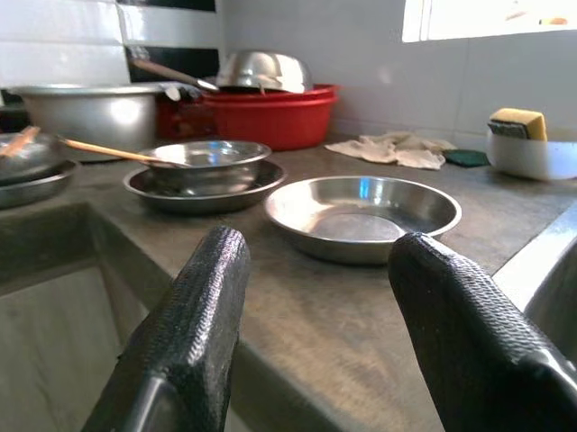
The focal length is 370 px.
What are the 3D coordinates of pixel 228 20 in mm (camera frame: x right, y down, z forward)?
(-172, -544, 1030)

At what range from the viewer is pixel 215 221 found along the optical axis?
36.8 centimetres

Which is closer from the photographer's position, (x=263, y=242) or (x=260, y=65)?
(x=263, y=242)

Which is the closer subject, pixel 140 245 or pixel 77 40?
pixel 140 245

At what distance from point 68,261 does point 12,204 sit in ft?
0.294

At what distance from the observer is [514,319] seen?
2.38 inches

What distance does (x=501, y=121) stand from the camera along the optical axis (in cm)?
48.2

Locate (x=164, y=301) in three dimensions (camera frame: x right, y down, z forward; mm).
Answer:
(-23, 16, 66)

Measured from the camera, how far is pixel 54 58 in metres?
0.834

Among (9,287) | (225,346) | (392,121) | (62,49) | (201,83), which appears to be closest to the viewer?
(225,346)

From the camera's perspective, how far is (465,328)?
2.50 inches

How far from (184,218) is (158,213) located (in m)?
0.037

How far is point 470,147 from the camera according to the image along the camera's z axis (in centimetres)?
63.8

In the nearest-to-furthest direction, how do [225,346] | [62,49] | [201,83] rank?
[225,346] < [201,83] < [62,49]

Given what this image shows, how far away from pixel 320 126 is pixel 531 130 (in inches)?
14.14

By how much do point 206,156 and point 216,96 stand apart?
8.47 inches

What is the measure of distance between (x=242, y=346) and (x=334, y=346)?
0.051 metres

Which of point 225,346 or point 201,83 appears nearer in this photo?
point 225,346

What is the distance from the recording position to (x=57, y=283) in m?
0.450

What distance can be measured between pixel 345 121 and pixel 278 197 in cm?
52.6

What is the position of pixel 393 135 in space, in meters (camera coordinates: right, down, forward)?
(0.203, -0.150, 0.712)

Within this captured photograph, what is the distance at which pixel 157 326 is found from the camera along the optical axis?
0.061m

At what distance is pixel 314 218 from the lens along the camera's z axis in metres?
0.362
